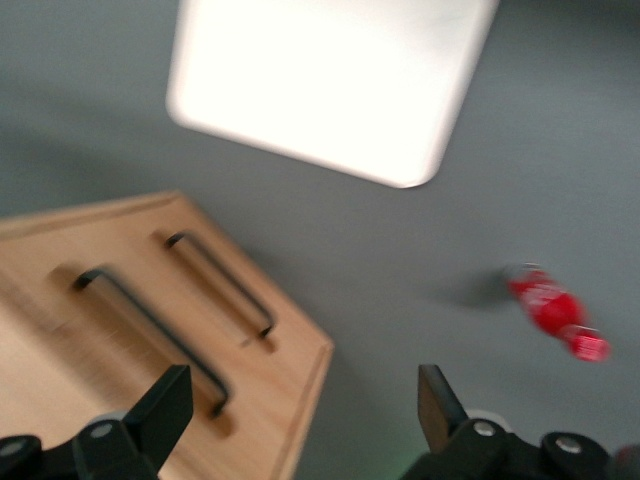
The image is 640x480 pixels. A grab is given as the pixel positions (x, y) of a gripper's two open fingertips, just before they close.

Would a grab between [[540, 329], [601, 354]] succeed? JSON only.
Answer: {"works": true}

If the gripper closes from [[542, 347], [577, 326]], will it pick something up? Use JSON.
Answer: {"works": false, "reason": "finger_hits_object"}

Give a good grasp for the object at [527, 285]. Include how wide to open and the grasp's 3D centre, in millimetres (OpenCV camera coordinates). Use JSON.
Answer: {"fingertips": [[553, 340], [589, 318]], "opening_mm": 40, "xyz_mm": [251, 91, 388]}

